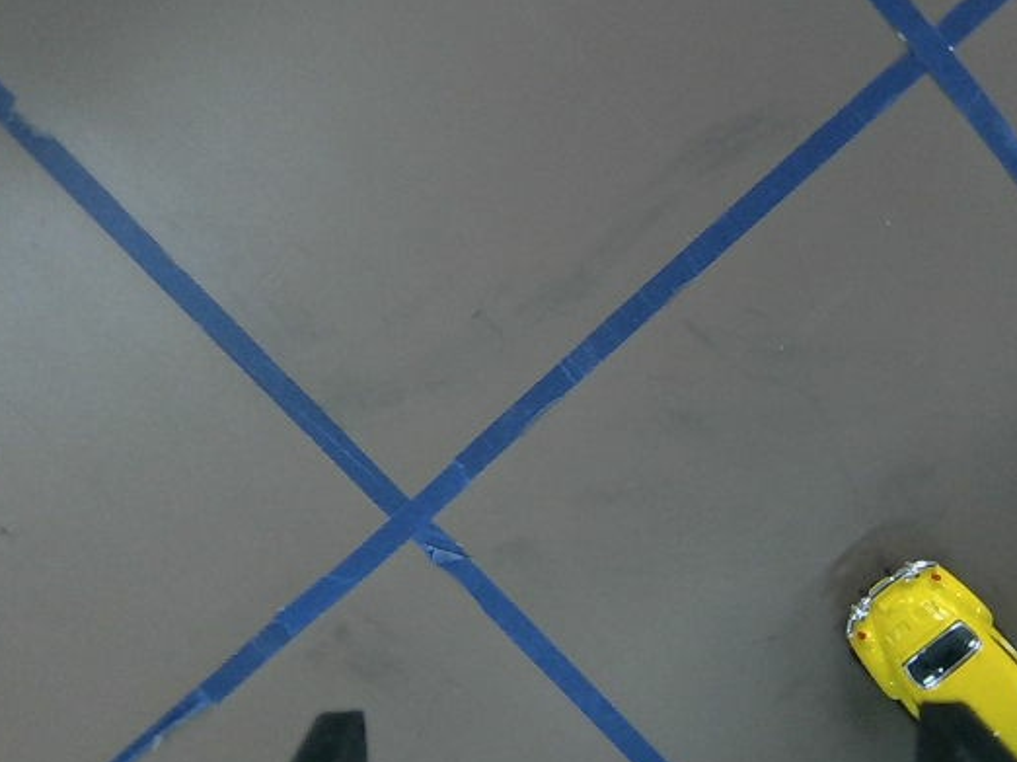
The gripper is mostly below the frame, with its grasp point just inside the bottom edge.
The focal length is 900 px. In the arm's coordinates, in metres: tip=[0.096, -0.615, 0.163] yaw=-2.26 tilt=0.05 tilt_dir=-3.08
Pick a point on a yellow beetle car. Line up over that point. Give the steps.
Yellow beetle car: at (922, 634)
Going straight down, the gripper lands at: (589, 503)
Error right in the picture ≈ 0.112 m
Error up in the picture ≈ -0.043 m
Picture right, in the arm's axes = (cos(yaw), sin(yaw)) = (cos(-2.26), sin(-2.26)) = (-0.636, -0.772)
Picture up, in the arm's axes = (-sin(yaw), cos(yaw)) = (0.772, -0.636)
Move = error right × picture right + error up × picture up = 0.112 × (-0.636, -0.772) + (-0.043) × (0.772, -0.636) = (-0.104, -0.059) m
New position = tip + move = (0.096, -0.615) + (-0.104, -0.059) = (-0.008, -0.674) m
Distance to move = √((-0.104)² + (-0.059)²) = 0.120 m
Lined up before the move (within 0.02 m)? 0.120 ≥ 0.02, so no
